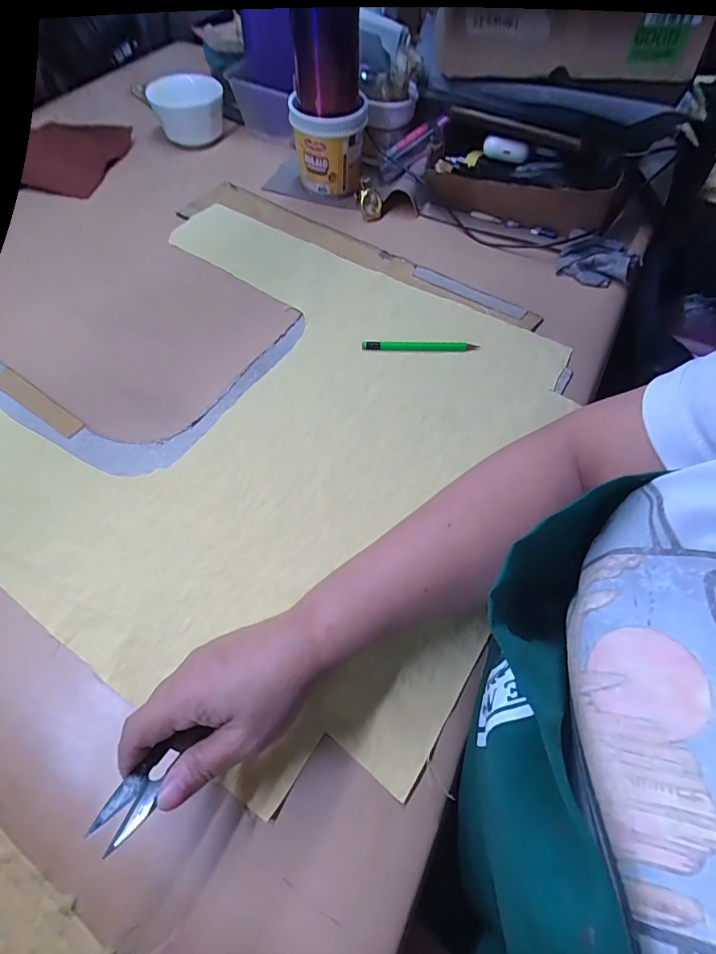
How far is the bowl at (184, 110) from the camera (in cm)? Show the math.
Opposite edges: (145, 98), (223, 98)
Real span: about 10.9 cm
Span in pixels = 223 - 145 = 78 px
Focal length: about 450 px
Distance = focal length * real span / span in pixels = 450 * 10.9 / 78 = 62.9 cm
